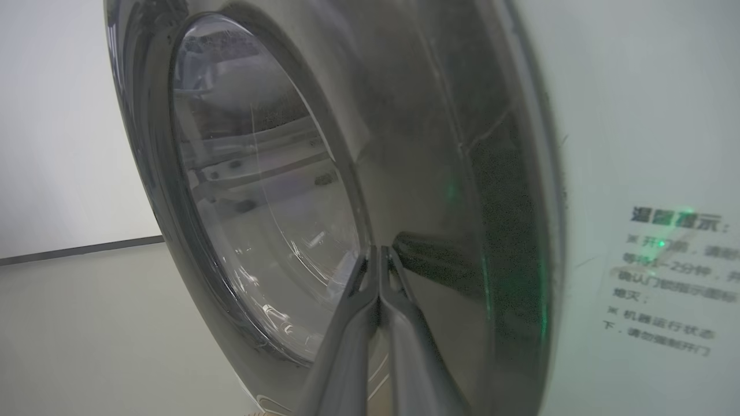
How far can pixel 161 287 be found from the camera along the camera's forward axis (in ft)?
3.163

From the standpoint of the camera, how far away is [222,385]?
0.604 meters

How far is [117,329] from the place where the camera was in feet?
2.561

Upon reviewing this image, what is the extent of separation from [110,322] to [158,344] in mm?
233

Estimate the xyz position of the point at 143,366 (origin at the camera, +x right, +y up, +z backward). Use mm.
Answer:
(-547, -385, -660)

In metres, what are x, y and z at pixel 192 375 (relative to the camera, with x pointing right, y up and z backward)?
(-0.407, -0.387, -0.634)

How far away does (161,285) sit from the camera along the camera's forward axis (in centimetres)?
97.7

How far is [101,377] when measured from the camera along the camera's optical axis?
635 millimetres

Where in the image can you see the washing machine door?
(434,144)

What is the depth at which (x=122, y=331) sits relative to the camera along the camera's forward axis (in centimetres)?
77.1

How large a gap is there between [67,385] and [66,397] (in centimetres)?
3.9

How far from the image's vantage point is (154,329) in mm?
773

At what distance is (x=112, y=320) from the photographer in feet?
2.667
